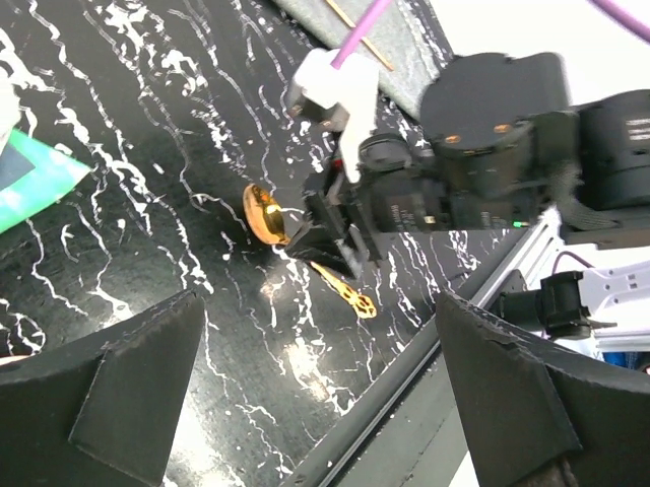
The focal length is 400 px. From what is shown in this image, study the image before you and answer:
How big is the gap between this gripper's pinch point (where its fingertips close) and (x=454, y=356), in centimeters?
5.1

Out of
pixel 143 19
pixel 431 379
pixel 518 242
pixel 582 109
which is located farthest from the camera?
pixel 518 242

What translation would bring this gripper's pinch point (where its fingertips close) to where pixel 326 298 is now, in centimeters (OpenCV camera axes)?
(0.2, 3.5, 27.1)

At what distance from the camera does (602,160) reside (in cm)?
21.8

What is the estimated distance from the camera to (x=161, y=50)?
368mm

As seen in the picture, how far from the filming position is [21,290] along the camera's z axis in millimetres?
261

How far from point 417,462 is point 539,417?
1.371 ft

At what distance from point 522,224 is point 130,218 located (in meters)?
0.288

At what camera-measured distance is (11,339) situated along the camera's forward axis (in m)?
0.251

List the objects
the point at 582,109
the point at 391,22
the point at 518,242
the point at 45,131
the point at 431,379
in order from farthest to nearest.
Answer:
1. the point at 518,242
2. the point at 391,22
3. the point at 431,379
4. the point at 45,131
5. the point at 582,109

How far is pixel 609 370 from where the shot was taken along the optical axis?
7.6 centimetres

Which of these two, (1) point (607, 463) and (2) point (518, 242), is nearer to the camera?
(1) point (607, 463)

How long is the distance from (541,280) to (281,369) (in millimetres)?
412

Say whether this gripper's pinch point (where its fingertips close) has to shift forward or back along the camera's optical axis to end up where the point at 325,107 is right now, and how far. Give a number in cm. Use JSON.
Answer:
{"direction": "forward", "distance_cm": 8.5}

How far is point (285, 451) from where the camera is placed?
1.149ft

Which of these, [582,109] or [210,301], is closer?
[582,109]

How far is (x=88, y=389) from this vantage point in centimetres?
7.4

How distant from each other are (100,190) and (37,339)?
0.381 ft

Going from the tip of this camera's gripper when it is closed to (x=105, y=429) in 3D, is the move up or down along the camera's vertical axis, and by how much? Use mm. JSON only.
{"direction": "down", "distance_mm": 18}

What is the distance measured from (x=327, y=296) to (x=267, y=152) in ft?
0.540

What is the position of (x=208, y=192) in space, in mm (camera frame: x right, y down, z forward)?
(-108, -51, 363)

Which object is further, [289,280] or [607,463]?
[289,280]

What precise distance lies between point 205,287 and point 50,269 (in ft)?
0.370

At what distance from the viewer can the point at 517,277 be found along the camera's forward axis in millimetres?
679

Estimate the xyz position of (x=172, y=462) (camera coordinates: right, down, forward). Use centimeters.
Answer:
(-11.5, 16.0, 29.2)

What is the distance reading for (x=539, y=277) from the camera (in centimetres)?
75.2

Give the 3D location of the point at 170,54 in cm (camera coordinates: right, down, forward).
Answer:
(-14.8, -18.3, 37.2)
